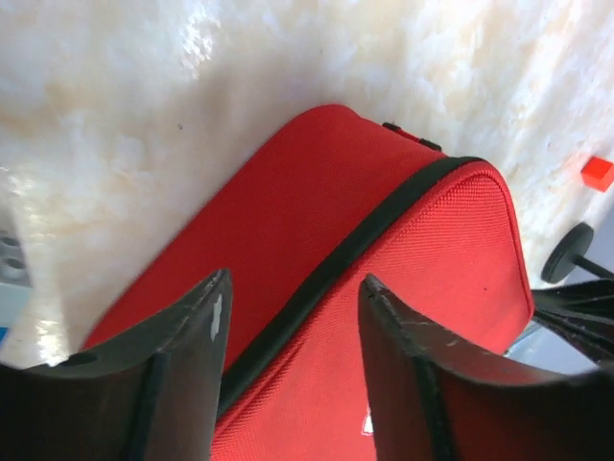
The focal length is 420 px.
Between pixel (487, 334) and pixel (208, 207), the more distant from the lens is pixel (487, 334).
The camera is separated from pixel (533, 137) by 16 inches.
Along the camera's viewing axis, pixel (126, 119) is 7 inches out.
The picture puts pixel (459, 192) at a depth of 7 inches.
Pixel (240, 125) sits 8 inches from the camera.
Pixel (223, 341) has a depth from the camera of 5 inches.
